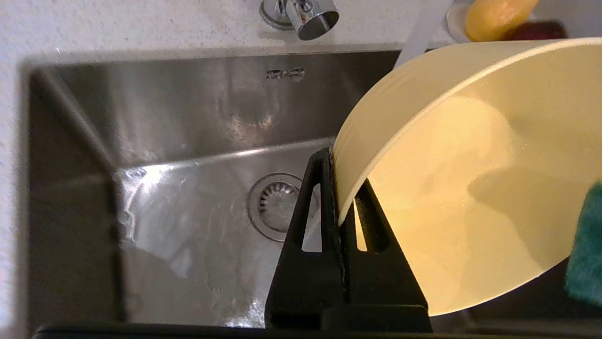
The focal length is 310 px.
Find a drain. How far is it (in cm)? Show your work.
Location: (274, 189)
Edge pixels: (261, 233), (280, 173)
Size in the image = √((280 - 261)² + (233 - 173)²) = 63 px
Physical size ≈ 10.7 cm
Depth = focal length · physical size / size in the image = 310 · 10.7 / 63 = 52.7 cm
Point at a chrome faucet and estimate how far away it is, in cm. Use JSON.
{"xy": [308, 17], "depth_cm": 30.7}
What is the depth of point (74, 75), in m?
0.302
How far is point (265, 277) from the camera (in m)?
0.441
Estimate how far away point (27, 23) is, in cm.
29.6
